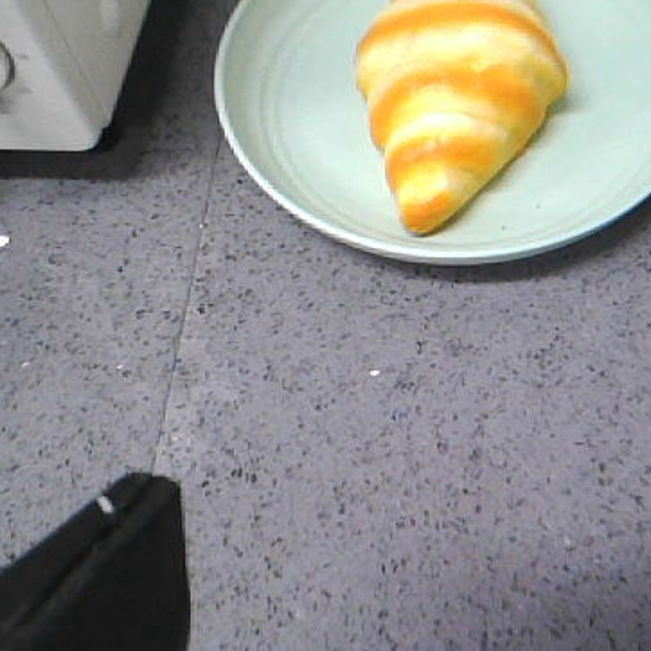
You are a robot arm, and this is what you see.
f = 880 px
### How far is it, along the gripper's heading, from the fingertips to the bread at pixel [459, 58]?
23.6 centimeters forward.

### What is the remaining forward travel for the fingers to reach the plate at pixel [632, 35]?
The plate at pixel [632, 35]: 29.3 centimeters.

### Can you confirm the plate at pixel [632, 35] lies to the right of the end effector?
Yep.

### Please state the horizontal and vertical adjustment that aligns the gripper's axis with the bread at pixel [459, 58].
The sideways and vertical offset from the gripper's axis to the bread at pixel [459, 58] is 0.8 centimeters right and 3.6 centimeters up.

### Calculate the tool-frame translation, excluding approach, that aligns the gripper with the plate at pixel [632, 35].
It's 8.3 centimeters right and 3.9 centimeters up in the gripper's frame.

